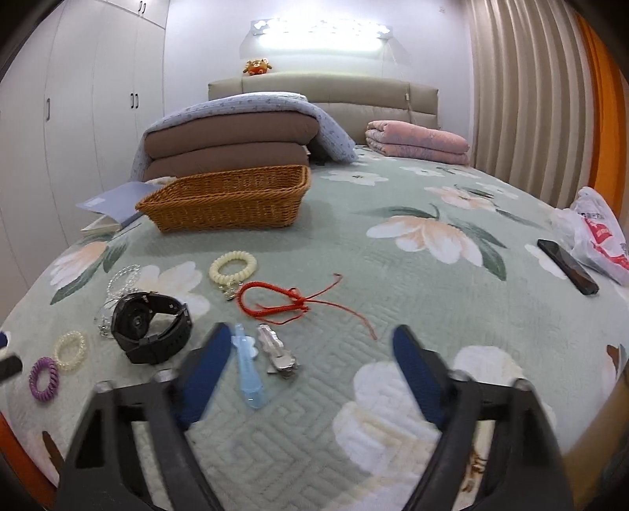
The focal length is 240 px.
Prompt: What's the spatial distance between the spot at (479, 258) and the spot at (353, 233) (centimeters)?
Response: 18.1cm or so.

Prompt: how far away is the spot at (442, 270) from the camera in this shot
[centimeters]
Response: 25.0cm from the camera.

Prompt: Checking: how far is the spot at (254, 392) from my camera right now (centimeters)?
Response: Around 12.3cm.

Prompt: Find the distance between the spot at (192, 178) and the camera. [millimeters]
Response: It's roughly 439mm from the lens.

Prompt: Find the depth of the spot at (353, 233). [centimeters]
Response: It's about 32.8cm away.

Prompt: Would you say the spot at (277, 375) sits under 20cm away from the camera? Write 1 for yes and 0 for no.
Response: 1

